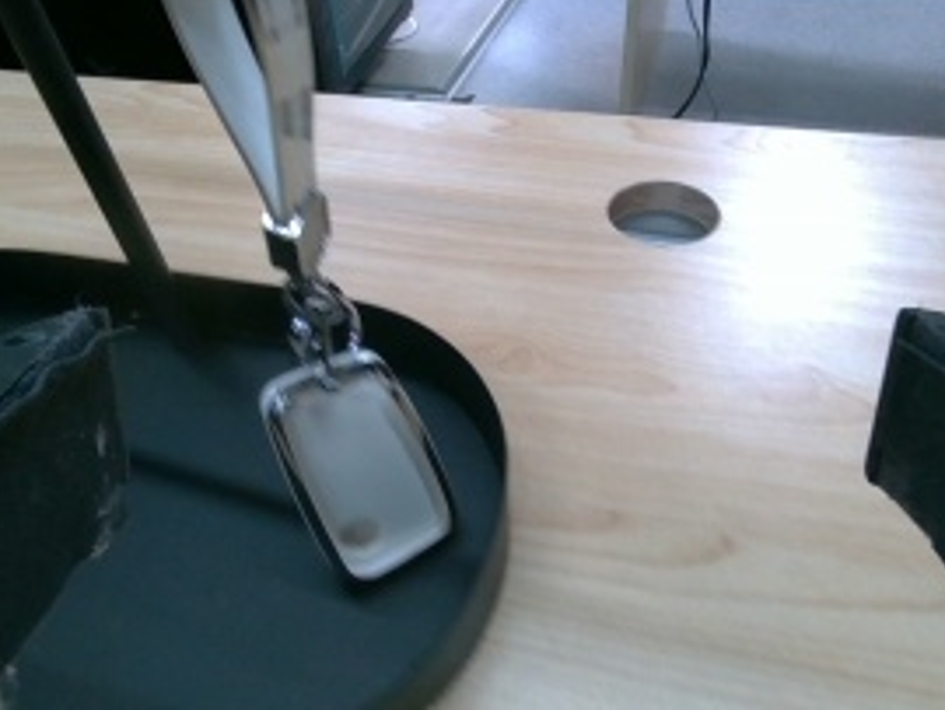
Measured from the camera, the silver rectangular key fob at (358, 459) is 20.9 centimeters away.
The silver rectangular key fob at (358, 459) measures 3.8 centimeters across.
